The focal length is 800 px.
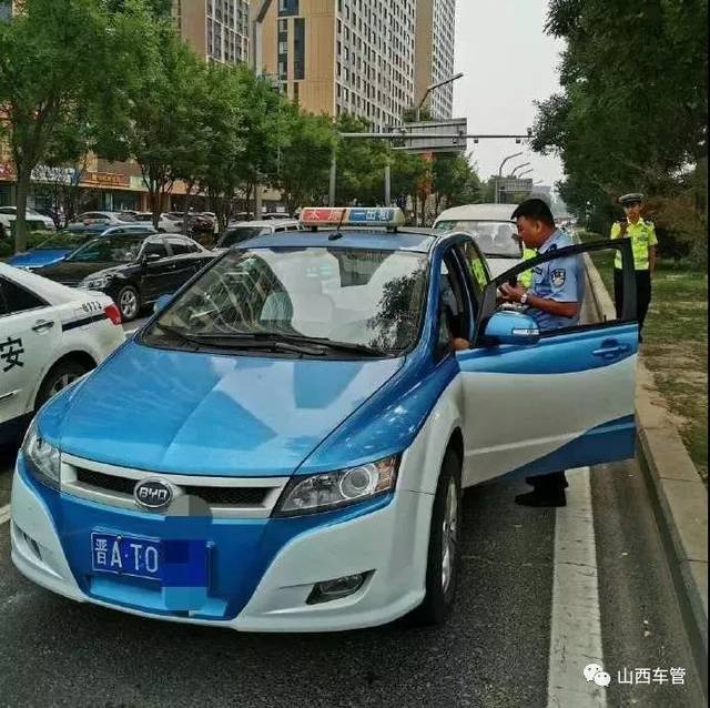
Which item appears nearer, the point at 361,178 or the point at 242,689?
the point at 242,689

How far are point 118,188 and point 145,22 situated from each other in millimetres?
43682

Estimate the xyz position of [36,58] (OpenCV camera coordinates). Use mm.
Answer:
(-6067, -5624, 15180)

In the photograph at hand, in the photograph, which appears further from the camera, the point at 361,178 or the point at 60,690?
the point at 361,178

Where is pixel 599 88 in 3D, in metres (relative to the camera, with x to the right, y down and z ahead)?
(2.27, -2.46, 7.40)

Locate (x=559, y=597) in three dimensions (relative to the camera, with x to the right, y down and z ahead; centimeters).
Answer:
(93, 111, 364)

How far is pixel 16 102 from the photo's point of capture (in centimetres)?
1678

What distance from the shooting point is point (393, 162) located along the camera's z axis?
57781 millimetres

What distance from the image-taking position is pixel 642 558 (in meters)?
4.12

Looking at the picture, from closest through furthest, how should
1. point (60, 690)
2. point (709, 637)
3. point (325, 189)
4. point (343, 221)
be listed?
point (709, 637)
point (60, 690)
point (343, 221)
point (325, 189)

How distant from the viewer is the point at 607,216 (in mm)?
34375

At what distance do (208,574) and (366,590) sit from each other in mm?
550

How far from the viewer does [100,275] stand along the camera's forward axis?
11.9m

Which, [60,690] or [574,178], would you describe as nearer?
[60,690]

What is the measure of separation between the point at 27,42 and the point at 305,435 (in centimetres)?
1503

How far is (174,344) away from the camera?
387 cm

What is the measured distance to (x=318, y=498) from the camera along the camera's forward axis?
2744mm

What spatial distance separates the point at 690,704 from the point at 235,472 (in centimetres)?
186

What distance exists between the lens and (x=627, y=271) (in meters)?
4.33

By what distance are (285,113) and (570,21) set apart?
29.1 m

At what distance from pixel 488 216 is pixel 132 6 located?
30.3 ft

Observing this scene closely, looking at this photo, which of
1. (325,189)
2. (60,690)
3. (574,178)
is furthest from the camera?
(325,189)

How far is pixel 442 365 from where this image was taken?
366 centimetres
